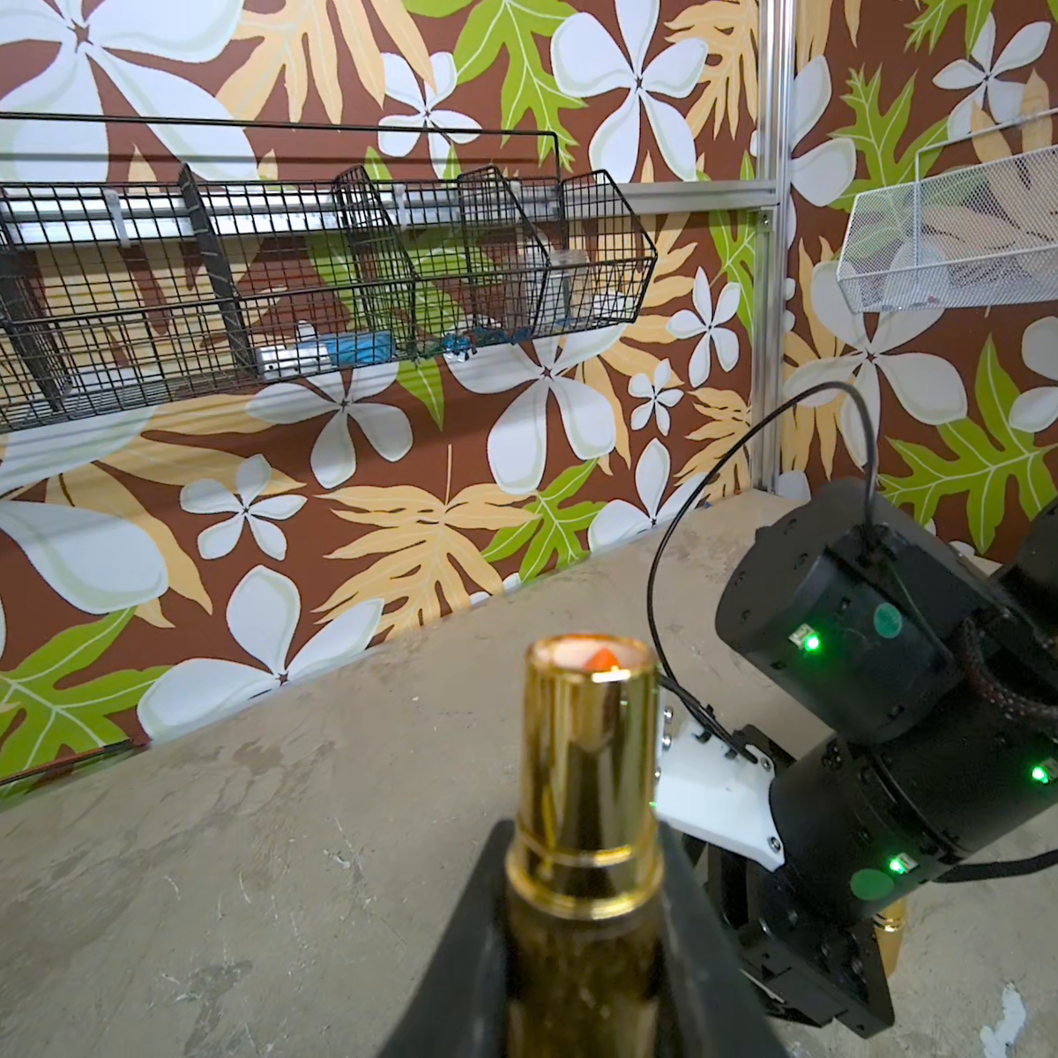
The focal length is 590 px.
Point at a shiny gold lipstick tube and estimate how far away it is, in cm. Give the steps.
Position in the image: (584, 865)
Endpoints: (511, 845), (658, 845)
Apparent size = 658 − 511 = 147 px
Physical size ≈ 1.7 cm
Depth = focal length × physical size / apparent size = 590 × 1.7 / 147 = 6.8 cm
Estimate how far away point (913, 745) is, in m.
0.207
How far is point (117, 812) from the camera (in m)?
0.446
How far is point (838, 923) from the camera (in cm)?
23.0
